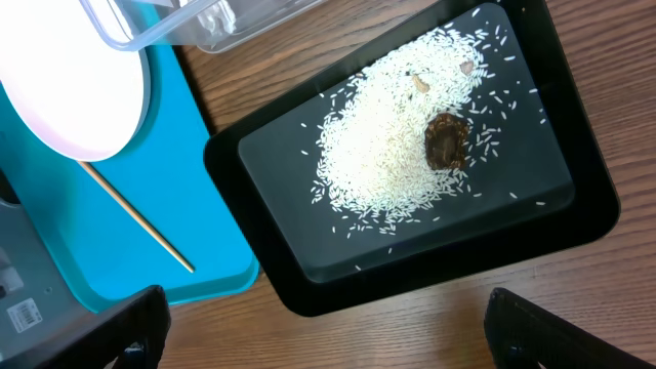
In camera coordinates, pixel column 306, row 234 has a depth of 325 millimetres.
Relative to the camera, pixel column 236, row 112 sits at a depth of 311 millimetres.
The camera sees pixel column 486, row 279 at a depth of 289 millimetres.
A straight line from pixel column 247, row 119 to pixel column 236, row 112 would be 24 millimetres long.
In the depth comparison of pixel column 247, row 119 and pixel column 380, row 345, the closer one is pixel column 247, row 119.
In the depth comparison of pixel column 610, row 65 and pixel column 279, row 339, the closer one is pixel column 610, row 65.
